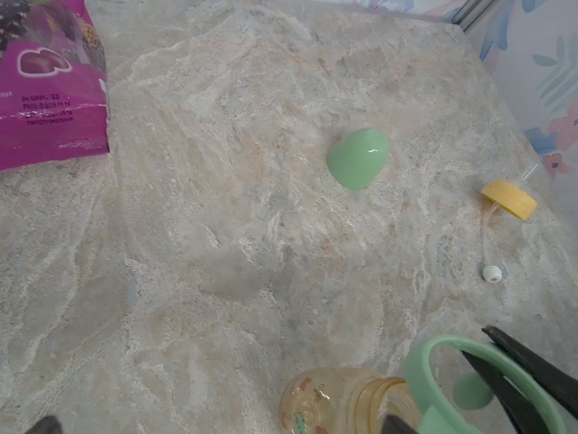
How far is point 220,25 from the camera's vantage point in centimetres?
43.3

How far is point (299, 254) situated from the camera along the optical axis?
0.346 metres

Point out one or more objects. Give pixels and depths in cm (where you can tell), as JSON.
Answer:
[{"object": "amber bottle", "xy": [324, 416], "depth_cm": 21.4}, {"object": "white bead", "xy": [491, 275], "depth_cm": 44.4}, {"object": "thin clear tube", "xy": [484, 233]}]

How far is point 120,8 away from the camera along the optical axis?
0.369 metres

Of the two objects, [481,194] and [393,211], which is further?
[481,194]

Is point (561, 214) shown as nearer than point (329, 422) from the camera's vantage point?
No

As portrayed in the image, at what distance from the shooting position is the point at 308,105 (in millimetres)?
446

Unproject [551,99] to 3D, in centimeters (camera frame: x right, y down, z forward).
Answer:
(43.5, -18.4, 68.4)

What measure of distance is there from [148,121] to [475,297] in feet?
1.369

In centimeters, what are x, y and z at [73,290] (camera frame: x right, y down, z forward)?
(-17.1, 5.4, 23.1)

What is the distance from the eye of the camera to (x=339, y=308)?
1.120 feet

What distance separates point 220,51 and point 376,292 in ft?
1.063

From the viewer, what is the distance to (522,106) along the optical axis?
28.27 inches

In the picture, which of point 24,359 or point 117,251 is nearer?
point 24,359

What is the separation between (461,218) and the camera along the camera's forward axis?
1.601 feet

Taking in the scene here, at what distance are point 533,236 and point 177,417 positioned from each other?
0.532m

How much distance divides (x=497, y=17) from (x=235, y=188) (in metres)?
0.674

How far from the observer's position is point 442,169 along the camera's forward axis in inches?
20.28
